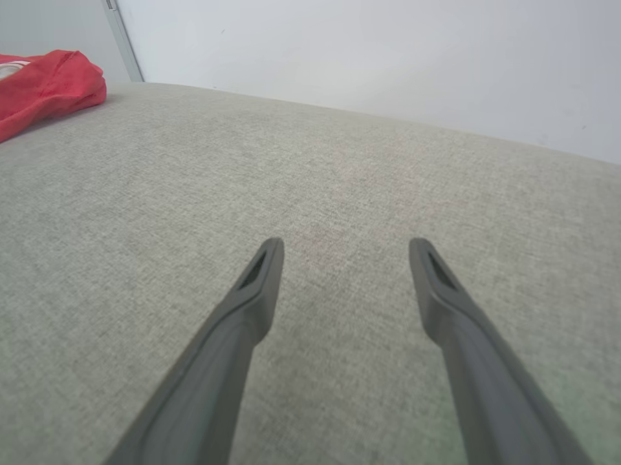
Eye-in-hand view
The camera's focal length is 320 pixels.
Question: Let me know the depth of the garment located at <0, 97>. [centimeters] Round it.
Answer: Roughly 28 cm.

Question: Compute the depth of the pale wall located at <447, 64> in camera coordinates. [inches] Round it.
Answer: Roughly 16 in.

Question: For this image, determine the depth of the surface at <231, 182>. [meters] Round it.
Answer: Roughly 0.18 m.

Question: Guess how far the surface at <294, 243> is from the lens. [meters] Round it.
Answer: Roughly 0.14 m.

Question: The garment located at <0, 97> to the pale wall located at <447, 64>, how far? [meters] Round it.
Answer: Roughly 0.48 m.

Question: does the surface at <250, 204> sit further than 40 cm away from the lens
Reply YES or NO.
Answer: NO.

